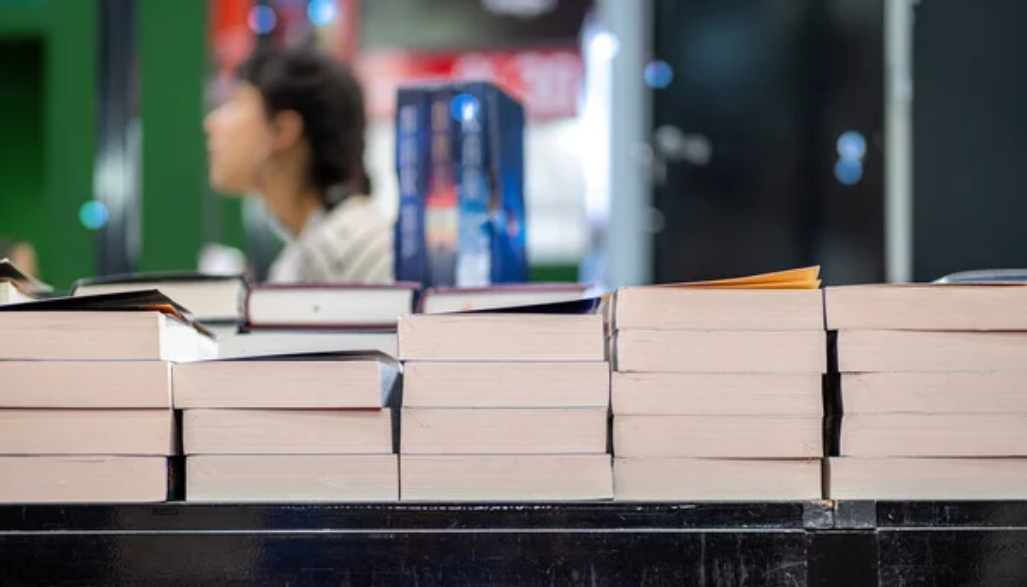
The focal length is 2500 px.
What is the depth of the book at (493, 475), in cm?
162.6
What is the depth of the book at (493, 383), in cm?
163.3
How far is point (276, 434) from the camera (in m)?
1.631
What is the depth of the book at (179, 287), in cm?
186.2
